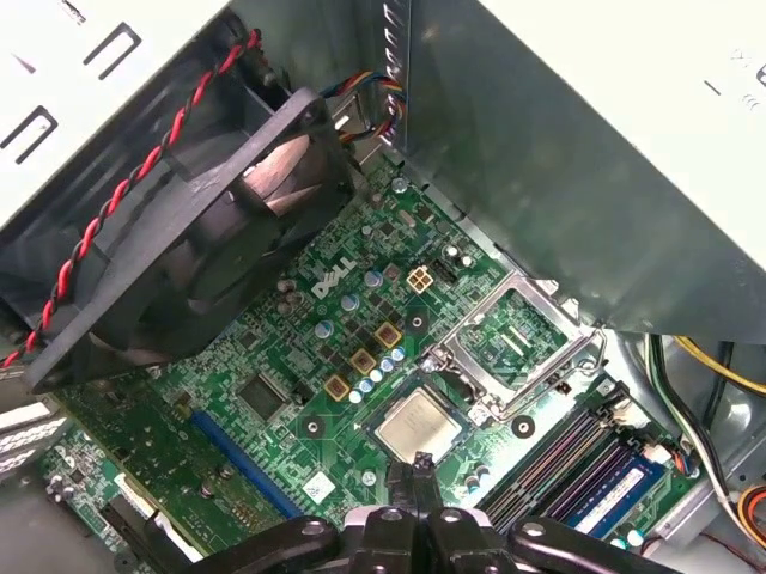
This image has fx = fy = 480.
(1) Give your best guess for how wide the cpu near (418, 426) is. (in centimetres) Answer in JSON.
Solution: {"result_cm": 3.5}
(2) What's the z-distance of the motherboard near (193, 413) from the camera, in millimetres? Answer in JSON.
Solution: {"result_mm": 237}
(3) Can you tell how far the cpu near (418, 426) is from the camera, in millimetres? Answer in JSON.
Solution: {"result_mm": 235}
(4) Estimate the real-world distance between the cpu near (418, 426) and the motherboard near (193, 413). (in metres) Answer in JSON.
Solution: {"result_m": 0.113}
